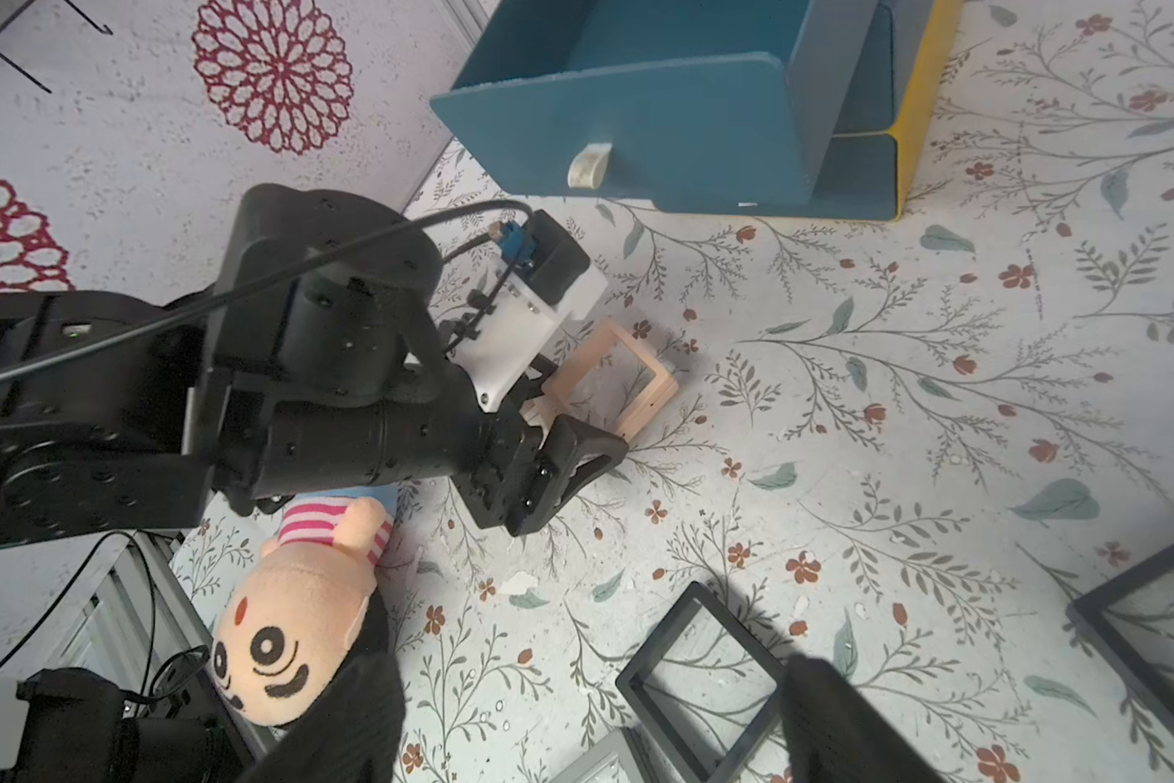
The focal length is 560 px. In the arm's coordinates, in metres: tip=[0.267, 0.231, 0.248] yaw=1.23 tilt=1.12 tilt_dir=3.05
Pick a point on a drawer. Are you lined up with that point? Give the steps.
Drawer: pixel (628, 120)
Going straight down, the gripper lands at: (812, 754)
Offset right in the image ≈ 0.000 m
Offset up in the image ≈ 0.201 m
Image right, in the arm's axes = (cos(yaw), sin(yaw)) = (cos(1.23), sin(1.23)) = (0.334, 0.942)
Image up, in the arm's axes = (-sin(yaw), cos(yaw)) = (-0.942, 0.334)
Move = offset right · image right + offset up · image up = 0.000 · (0.334, 0.942) + 0.201 · (-0.942, 0.334) = (-0.189, 0.067) m
Goal = tip + move = (0.267, 0.231) + (-0.189, 0.067) = (0.078, 0.298) m
Distance to move = √((-0.189)² + 0.067²) = 0.201 m
Lined up (within 0.02 m)? 0.201 ≥ 0.02, so no
